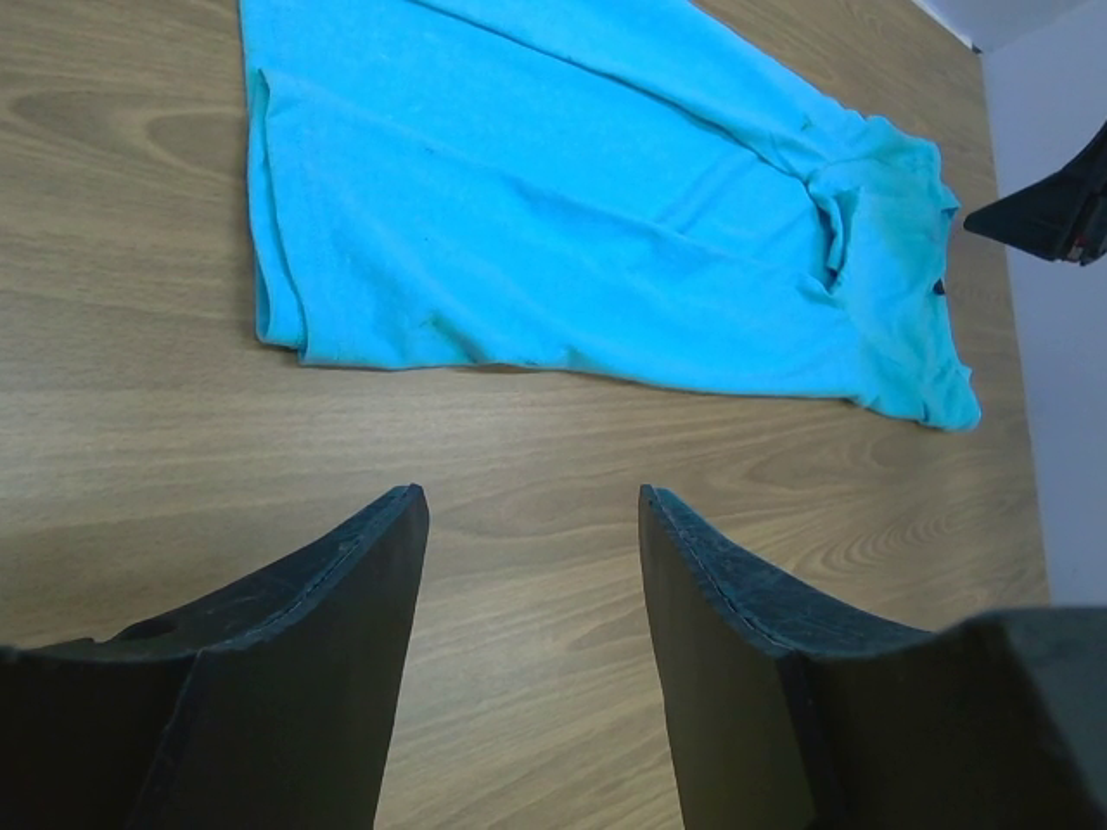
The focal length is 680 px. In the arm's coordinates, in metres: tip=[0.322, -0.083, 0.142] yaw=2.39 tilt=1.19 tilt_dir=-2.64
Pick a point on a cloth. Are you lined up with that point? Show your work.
Cloth: pixel (582, 185)
Where the gripper would land if lowered straight down: (327, 521)
Error right in the picture: about 0.118 m
Error up in the picture: about 0.175 m
Picture right, in the arm's axes = (cos(yaw), sin(yaw)) = (cos(2.39), sin(2.39)) = (-0.731, 0.683)
Picture up, in the arm's axes = (-sin(yaw), cos(yaw)) = (-0.683, -0.731)
Move = error right * picture right + error up * picture up = 0.118 * (-0.731, 0.683) + 0.175 * (-0.683, -0.731) = (-0.206, -0.047) m
Target = tip + move = (0.322, -0.083) + (-0.206, -0.047) = (0.116, -0.130) m
Distance to move = sqrt((-0.206)^2 + (-0.047)^2) = 0.211 m
Lined up (within 0.02 m)? 0.211 >= 0.02, so no
